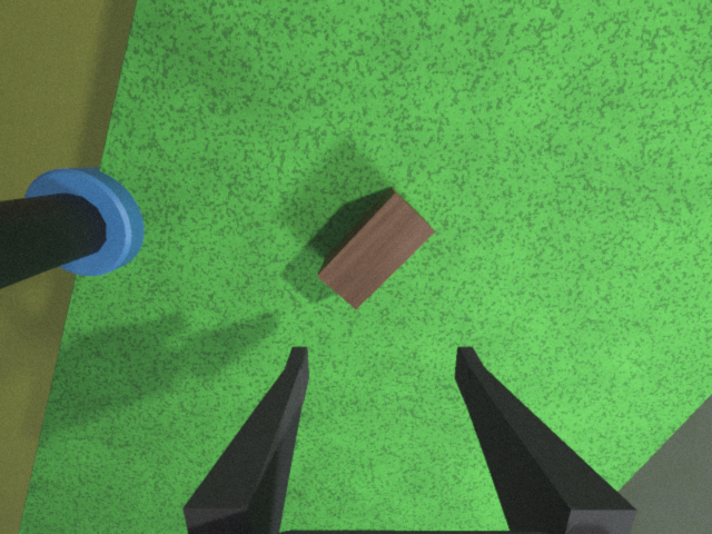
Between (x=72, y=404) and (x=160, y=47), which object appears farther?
(x=72, y=404)

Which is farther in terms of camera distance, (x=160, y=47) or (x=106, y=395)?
(x=106, y=395)

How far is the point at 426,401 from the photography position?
34.9 centimetres

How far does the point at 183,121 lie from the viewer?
27.7 centimetres

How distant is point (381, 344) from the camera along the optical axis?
33.1cm

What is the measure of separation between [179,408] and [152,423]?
38 mm

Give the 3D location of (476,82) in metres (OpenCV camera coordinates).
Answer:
(0.090, -0.138, 0.261)

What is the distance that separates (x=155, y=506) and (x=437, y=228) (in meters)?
0.451

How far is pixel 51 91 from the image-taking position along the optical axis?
937mm

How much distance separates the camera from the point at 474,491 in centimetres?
38.2

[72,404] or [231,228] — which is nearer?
[231,228]

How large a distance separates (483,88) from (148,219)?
294mm

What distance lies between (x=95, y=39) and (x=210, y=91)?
0.949 metres

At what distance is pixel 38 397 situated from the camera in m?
1.251

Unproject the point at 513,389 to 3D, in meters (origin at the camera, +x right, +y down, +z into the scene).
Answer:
(0.154, 0.120, 0.341)

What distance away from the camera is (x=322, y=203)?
29.2 centimetres

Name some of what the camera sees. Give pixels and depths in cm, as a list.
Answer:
- block (374,248): 24.8 cm

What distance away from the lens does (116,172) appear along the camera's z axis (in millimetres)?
291
